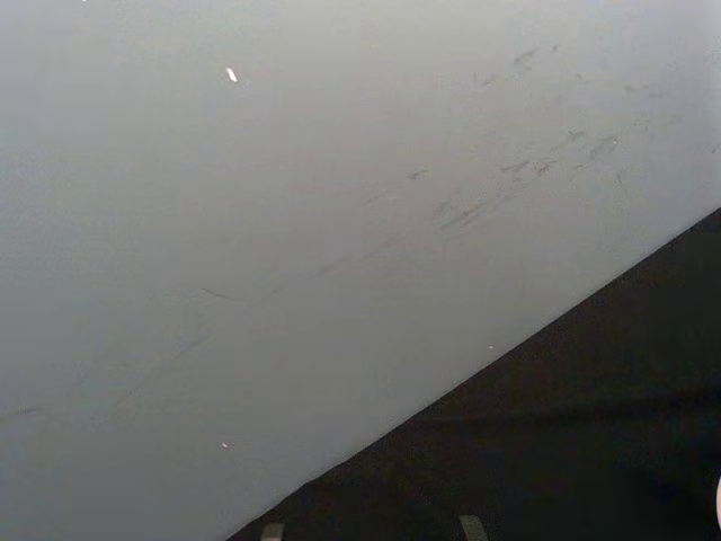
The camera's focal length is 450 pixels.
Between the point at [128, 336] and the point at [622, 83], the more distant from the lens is the point at [622, 83].
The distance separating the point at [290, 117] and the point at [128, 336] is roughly 8.6 inches.
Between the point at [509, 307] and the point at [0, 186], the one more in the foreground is the point at [0, 186].
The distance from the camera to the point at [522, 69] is 16.6 inches.
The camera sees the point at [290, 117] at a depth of 14.3 inches.
